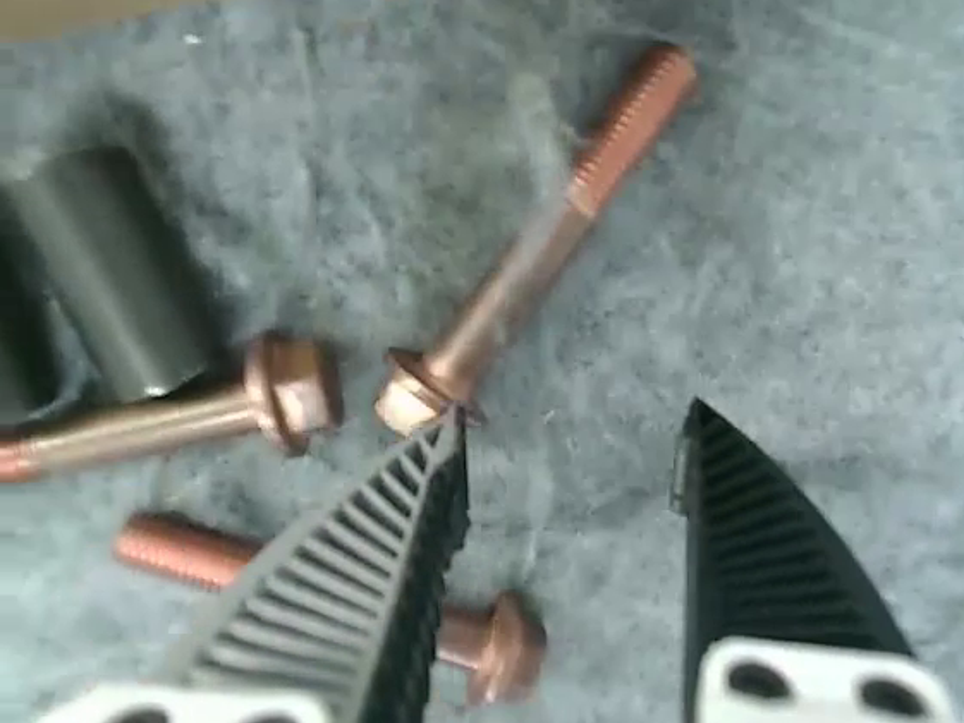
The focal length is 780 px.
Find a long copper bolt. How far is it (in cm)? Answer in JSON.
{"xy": [430, 380], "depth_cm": 13.5}
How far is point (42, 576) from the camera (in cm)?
14.5
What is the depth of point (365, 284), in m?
0.137
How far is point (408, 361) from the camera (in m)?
0.135
